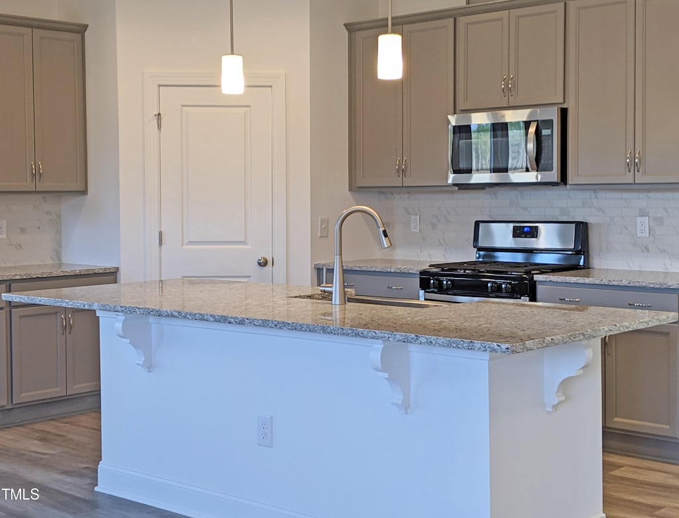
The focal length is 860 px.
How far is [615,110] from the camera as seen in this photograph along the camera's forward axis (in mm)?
4508

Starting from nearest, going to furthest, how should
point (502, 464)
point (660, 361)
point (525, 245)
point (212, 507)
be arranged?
point (502, 464)
point (212, 507)
point (660, 361)
point (525, 245)

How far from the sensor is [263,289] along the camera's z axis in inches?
147

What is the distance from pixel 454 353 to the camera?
2.66 metres

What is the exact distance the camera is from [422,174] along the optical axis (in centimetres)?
529

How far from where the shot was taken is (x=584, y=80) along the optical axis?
4602 millimetres

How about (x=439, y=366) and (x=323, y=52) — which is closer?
(x=439, y=366)

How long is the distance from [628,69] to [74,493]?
3400mm

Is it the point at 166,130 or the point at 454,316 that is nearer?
the point at 454,316

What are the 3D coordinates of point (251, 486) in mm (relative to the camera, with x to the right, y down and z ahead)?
(-335, 867, 3275)

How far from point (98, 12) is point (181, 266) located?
1665 mm

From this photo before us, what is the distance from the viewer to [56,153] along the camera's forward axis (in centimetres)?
539

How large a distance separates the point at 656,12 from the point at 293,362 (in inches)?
106

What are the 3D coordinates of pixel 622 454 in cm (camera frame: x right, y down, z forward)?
(143, 99, 434)

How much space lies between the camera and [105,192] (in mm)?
5391

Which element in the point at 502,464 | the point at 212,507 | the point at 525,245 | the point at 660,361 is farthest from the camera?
the point at 525,245

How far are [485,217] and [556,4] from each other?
1354 millimetres

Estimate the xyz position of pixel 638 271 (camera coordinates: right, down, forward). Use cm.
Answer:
(162, 7, 465)

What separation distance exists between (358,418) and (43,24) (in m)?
3.58

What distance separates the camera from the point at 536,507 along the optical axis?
9.16ft

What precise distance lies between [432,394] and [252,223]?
2.79 m

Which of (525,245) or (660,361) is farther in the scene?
(525,245)

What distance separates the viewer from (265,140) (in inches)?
208
